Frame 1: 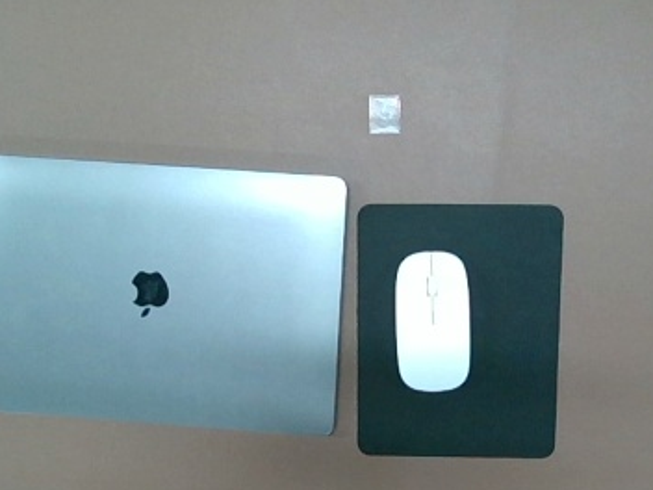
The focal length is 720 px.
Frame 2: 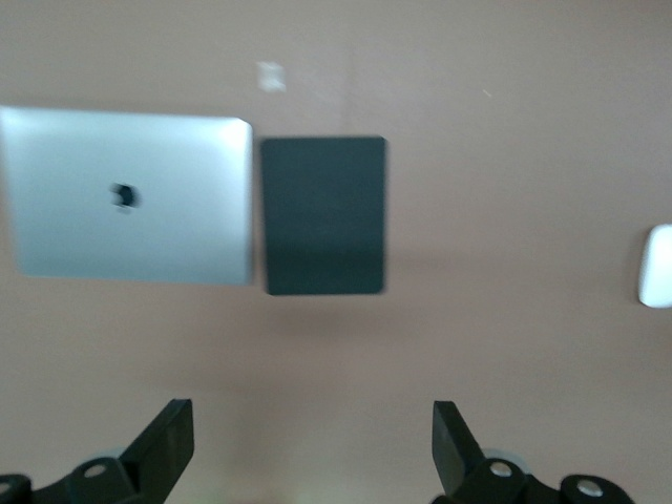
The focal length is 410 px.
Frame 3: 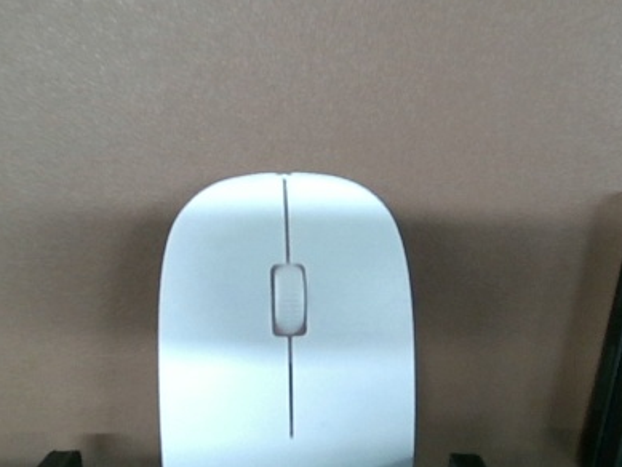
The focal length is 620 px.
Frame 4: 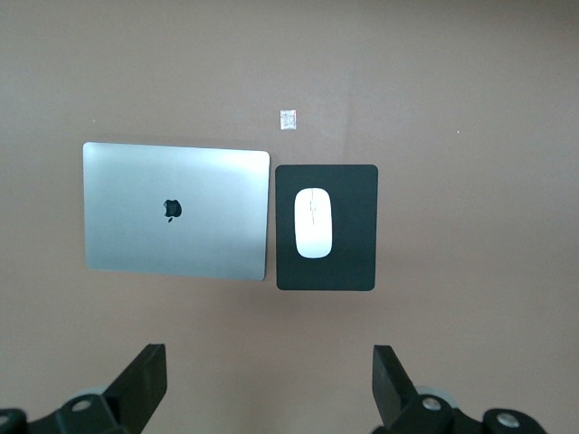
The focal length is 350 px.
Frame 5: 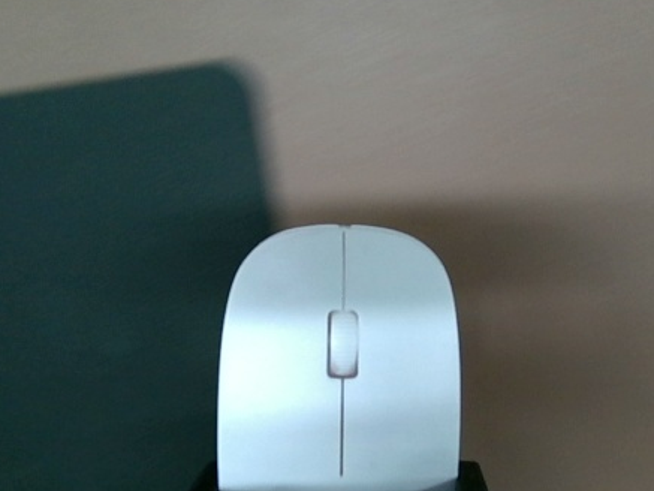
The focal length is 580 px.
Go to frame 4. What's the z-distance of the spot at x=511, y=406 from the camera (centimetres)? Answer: 60.0 cm
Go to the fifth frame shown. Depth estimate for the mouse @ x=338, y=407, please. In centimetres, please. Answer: 13.6 cm
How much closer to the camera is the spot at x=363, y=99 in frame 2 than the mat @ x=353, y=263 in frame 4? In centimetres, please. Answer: 7.9 cm
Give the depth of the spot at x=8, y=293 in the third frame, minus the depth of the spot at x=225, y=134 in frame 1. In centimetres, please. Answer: -43.8 cm
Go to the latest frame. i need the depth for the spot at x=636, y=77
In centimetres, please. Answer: 16.9 cm
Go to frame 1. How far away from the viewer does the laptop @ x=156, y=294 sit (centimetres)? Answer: 59.2 cm
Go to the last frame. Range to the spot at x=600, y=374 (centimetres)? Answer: 18.7 cm
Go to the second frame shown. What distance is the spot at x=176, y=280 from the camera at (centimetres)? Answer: 54.1 cm
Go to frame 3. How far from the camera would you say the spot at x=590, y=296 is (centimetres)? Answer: 16.6 cm
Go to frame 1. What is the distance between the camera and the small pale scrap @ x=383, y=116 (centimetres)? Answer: 57.1 cm
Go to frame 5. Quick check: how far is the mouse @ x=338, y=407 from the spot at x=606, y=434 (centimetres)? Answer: 11.3 cm
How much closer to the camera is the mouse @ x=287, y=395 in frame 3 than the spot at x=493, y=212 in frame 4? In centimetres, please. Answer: 41.6 cm
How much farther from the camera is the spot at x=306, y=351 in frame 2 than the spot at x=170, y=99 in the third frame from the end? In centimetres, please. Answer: 42.8 cm
